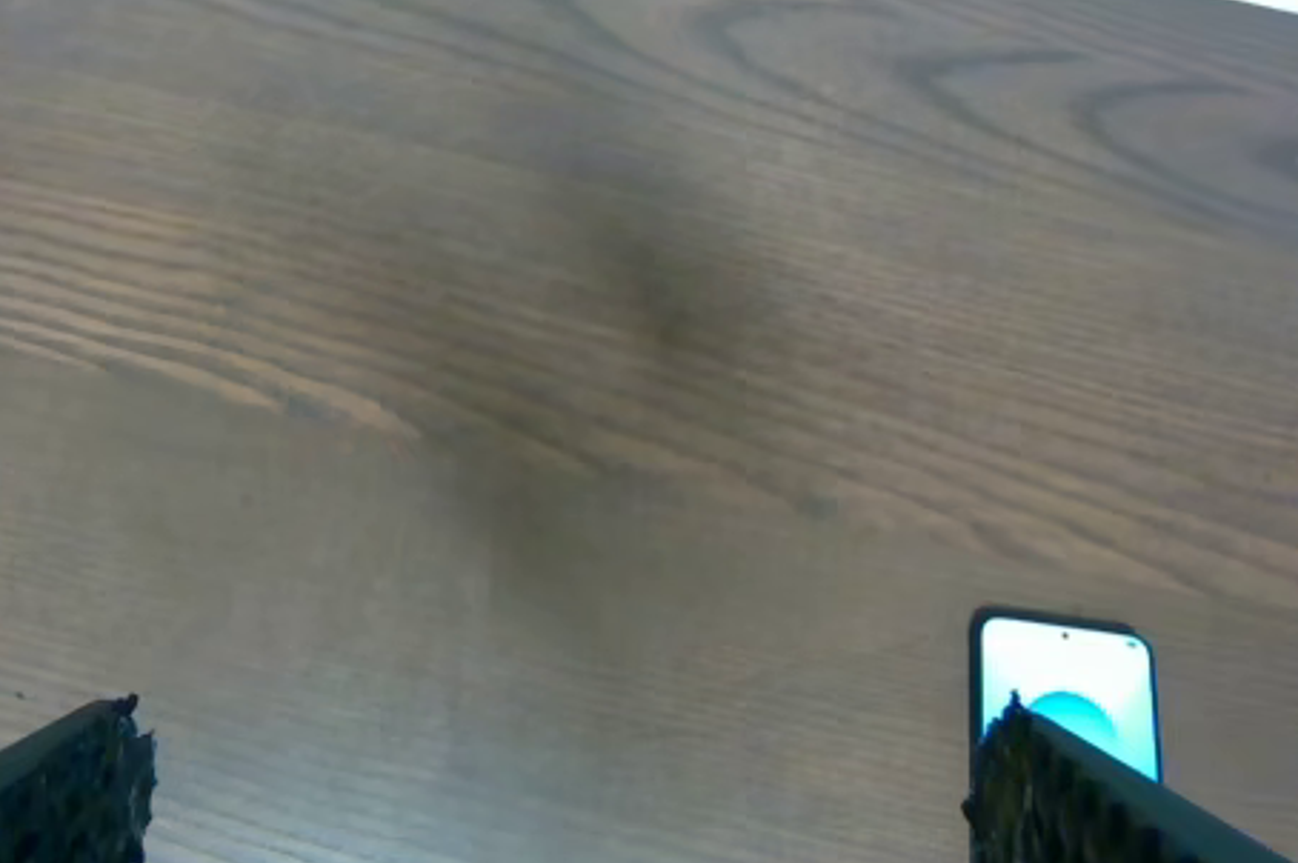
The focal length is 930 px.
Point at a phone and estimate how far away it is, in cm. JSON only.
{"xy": [1073, 661], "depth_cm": 37.9}
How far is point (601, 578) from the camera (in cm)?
37.9
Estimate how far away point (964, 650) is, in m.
0.384
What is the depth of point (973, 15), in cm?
49.8
